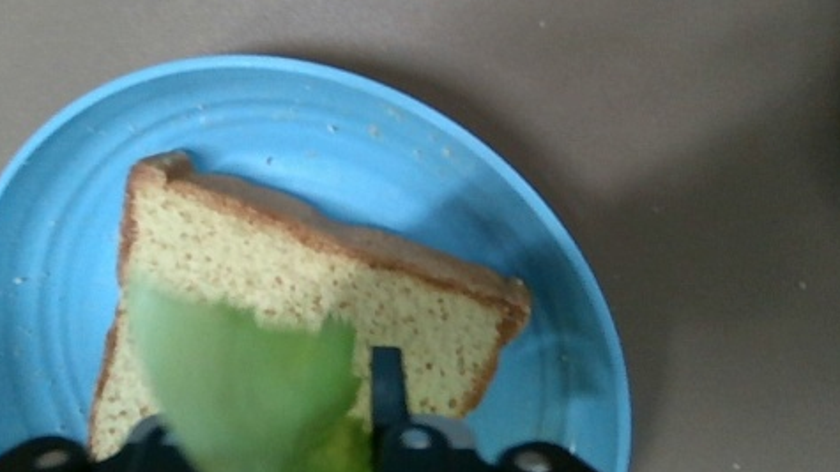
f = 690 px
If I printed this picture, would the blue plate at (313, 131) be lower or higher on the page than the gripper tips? Higher
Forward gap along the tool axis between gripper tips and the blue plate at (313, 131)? About 1.2 inches
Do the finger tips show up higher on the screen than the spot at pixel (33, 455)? Yes
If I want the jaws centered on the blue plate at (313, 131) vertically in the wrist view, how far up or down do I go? Up by 2.3 inches
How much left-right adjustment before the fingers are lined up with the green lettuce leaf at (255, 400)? Left by 0.4 inches
